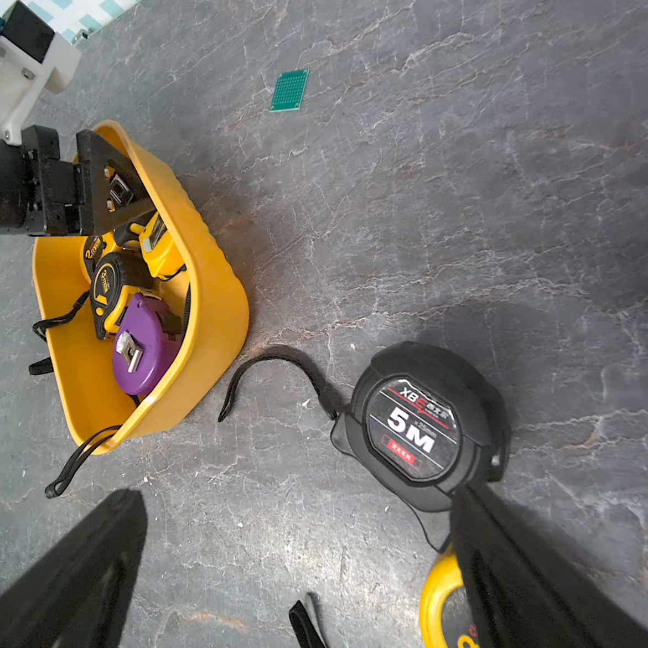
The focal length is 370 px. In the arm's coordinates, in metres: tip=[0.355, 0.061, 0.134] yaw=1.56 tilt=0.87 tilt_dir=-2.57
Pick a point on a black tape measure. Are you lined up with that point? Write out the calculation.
Black tape measure: pixel (421, 425)
Where the gripper would land if lowered straight down: (403, 469)
Gap right in the picture ≈ 0.010 m
Gap up in the picture ≈ 0.018 m
Picture right, in the arm's axes = (cos(yaw), sin(yaw)) = (cos(1.56), sin(1.56)) = (0.011, 1.000)
Picture up, in the arm's axes = (-sin(yaw), cos(yaw)) = (-1.000, 0.011)
Move = gap right * picture right + gap up * picture up = 0.010 * (0.011, 1.000) + 0.018 * (-1.000, 0.011) = (-0.018, 0.010) m
Goal = tip + move = (0.355, 0.061) + (-0.018, 0.010) = (0.337, 0.071) m
Length of the move = sqrt((-0.018)^2 + 0.010^2) = 0.021 m
Lined up (within 0.02 m)? 0.021 >= 0.02, so no
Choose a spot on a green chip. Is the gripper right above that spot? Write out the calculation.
Green chip: pixel (288, 96)
Where the gripper would land if lowered straight down: (403, 469)
Gap right in the picture ≈ -0.088 m
Gap up in the picture ≈ 0.245 m
Picture right, in the arm's axes = (cos(yaw), sin(yaw)) = (cos(1.56), sin(1.56)) = (0.011, 1.000)
Picture up, in the arm's axes = (-sin(yaw), cos(yaw)) = (-1.000, 0.011)
Move = gap right * picture right + gap up * picture up = -0.088 * (0.011, 1.000) + 0.245 * (-1.000, 0.011) = (-0.246, -0.085) m
Goal = tip + move = (0.355, 0.061) + (-0.246, -0.085) = (0.109, -0.024) m
Length of the move = sqrt((-0.246)^2 + (-0.085)^2) = 0.260 m
Lined up (within 0.02 m)? 0.260 >= 0.02, so no
